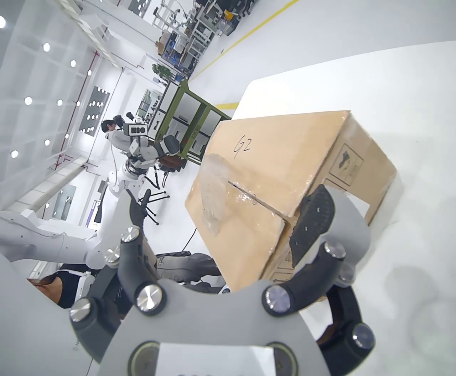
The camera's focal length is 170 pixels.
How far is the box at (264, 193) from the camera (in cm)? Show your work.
Real size ≈ 28.4 cm
Edges: (201, 237), (361, 127)
Size in pixels = sqrt((361 - 201)^2 + (237 - 127)^2) = 194 px
Depth = focal length * real size / size in pixels = 170 * 28.4 / 194 = 24.9 cm
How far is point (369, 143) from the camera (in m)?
0.173
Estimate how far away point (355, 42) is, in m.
1.040
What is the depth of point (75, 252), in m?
0.450
